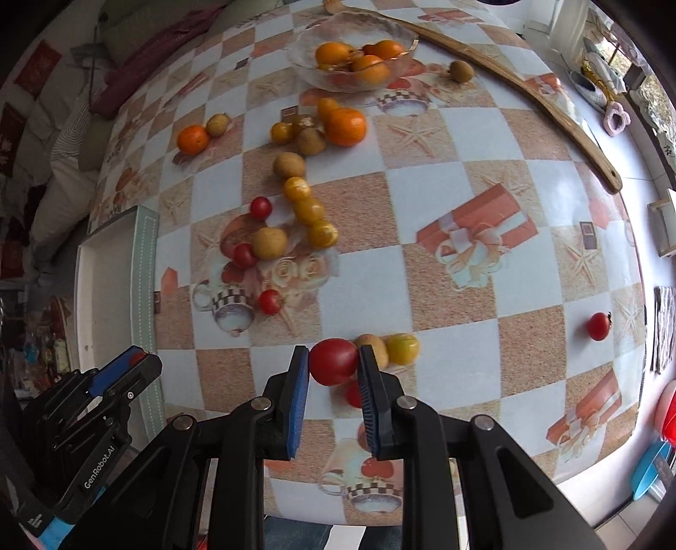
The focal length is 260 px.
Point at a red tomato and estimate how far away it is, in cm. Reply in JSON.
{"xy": [334, 358], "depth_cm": 11.4}
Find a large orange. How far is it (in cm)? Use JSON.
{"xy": [346, 125], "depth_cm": 17.6}
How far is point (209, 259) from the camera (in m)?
0.23
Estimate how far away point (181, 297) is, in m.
0.23
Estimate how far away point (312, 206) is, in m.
0.19
